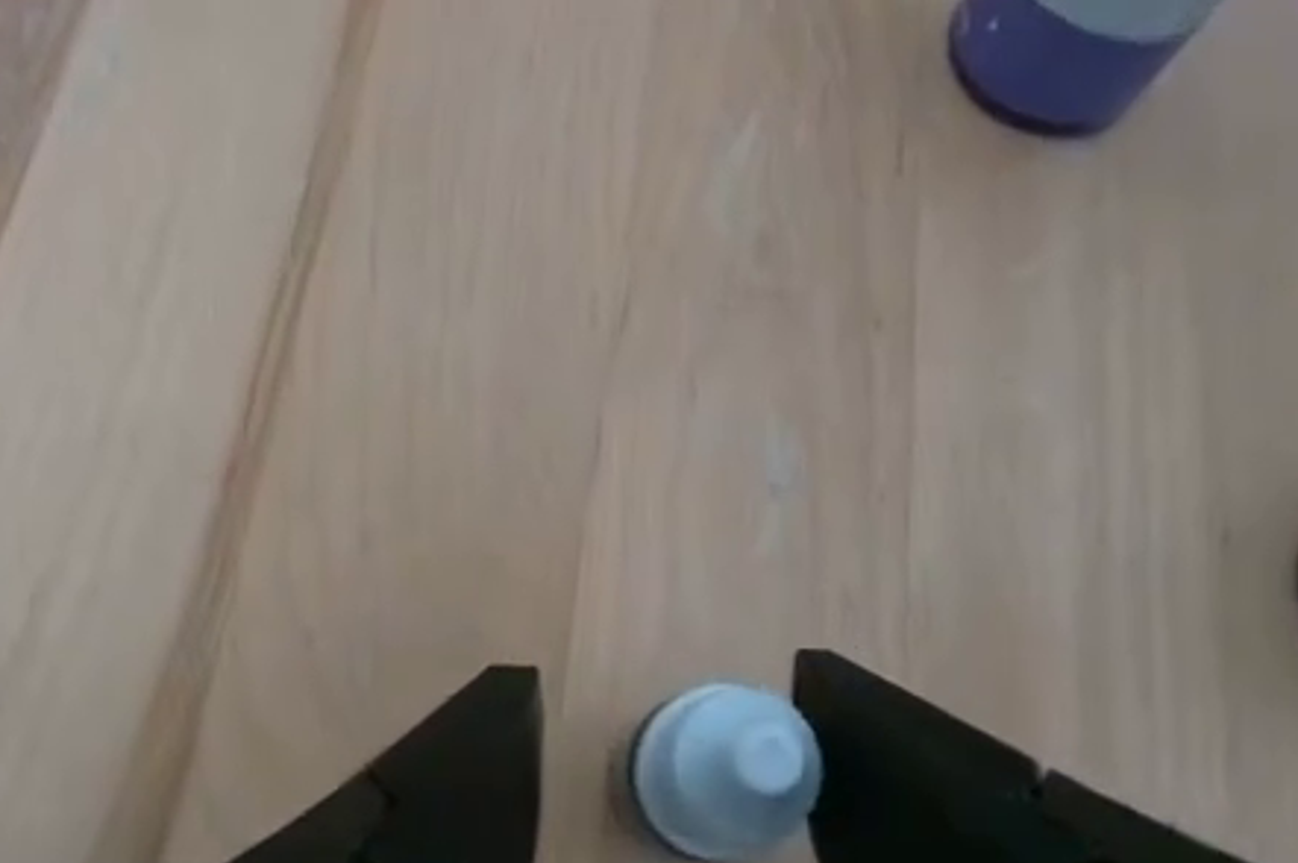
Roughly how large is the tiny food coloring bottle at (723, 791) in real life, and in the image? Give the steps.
True size ≈ 1.8 cm
Edges: (723, 685), (723, 861)
Size in the image = 861 - 685 = 176 px
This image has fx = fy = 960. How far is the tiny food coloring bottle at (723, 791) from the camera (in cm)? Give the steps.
Distance = focal length · true size / size in the image = 960 · 1.8 / 176 = 9.8 cm
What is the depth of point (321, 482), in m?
0.13
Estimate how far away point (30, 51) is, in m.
0.15
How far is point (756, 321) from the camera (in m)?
0.15
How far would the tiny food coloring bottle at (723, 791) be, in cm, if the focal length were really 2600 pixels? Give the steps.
Distance = focal length · true size / size in the image = 2600 · 1.8 / 176 = 26.6 cm
